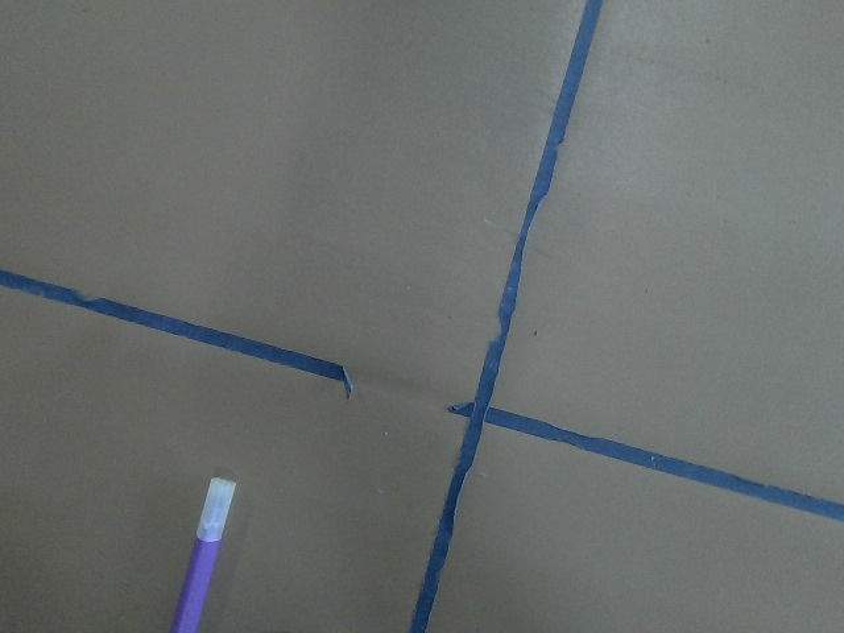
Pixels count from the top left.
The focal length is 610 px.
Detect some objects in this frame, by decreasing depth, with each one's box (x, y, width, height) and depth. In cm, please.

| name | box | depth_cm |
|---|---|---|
| blue tape strip | [410, 0, 191, 633] | 39.2 |
| purple marker | [170, 477, 66, 156] | 37.6 |
| blue tape strip | [450, 402, 394, 119] | 37.5 |

